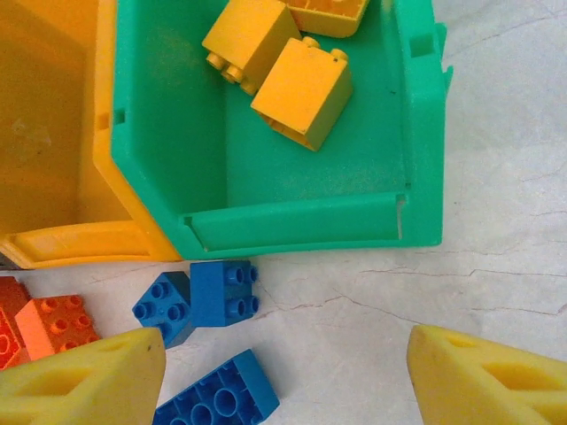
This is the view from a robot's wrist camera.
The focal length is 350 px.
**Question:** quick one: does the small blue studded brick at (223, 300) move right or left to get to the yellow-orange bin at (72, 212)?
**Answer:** left

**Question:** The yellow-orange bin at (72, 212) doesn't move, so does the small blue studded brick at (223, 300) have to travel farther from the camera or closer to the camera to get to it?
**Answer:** farther

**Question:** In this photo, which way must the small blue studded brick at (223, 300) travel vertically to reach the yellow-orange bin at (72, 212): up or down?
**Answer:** up

